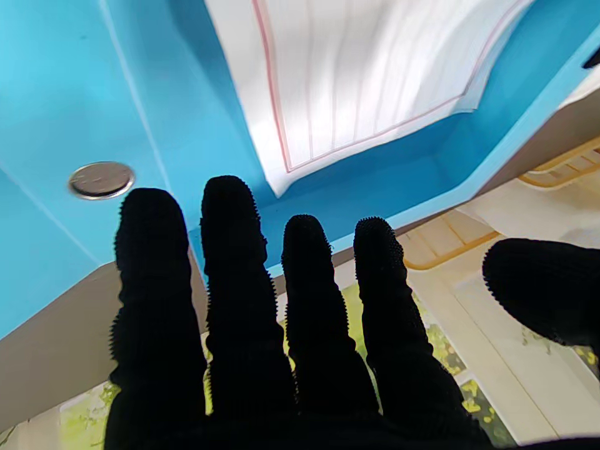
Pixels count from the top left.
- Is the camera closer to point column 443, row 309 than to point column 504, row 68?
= no
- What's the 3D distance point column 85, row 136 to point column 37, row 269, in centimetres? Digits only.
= 9.6
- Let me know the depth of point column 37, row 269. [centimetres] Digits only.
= 19.1
